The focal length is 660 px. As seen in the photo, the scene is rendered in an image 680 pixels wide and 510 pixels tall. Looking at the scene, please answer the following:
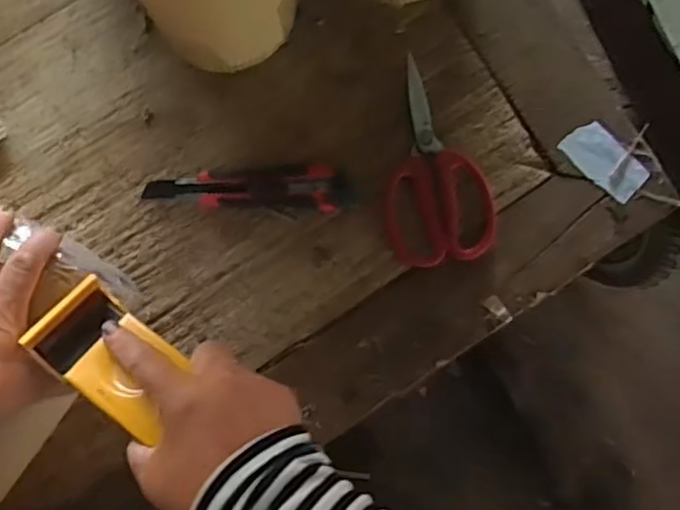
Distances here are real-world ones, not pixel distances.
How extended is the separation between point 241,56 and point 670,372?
1062 millimetres

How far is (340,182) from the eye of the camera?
60.1 cm

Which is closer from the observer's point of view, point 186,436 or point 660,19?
point 186,436

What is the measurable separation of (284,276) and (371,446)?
2.187ft

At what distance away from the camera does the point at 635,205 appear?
0.633 m

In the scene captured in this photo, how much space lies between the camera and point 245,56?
1.801ft

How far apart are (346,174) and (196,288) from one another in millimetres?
171

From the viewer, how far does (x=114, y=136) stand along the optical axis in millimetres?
587

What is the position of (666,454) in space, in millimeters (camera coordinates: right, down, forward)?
(607, 373, 1267)

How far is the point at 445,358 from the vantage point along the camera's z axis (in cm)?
61.6

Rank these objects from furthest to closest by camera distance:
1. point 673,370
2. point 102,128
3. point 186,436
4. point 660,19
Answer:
1. point 673,370
2. point 660,19
3. point 102,128
4. point 186,436

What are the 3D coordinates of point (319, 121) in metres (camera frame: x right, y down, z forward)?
(-0.019, -0.122, 0.609)

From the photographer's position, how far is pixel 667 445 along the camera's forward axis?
4.134 ft

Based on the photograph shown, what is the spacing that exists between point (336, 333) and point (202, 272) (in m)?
0.136

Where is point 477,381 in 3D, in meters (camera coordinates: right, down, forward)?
(0.268, 0.248, 1.309)

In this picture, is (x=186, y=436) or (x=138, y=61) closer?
(x=186, y=436)

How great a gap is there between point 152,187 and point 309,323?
0.618 feet

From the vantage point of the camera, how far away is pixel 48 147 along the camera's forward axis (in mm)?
581

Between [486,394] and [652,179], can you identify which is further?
[486,394]

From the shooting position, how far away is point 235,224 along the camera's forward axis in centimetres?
59.6

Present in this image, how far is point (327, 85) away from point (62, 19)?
0.811 ft

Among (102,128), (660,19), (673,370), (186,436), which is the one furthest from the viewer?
(673,370)

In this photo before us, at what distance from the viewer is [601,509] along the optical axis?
1361 mm
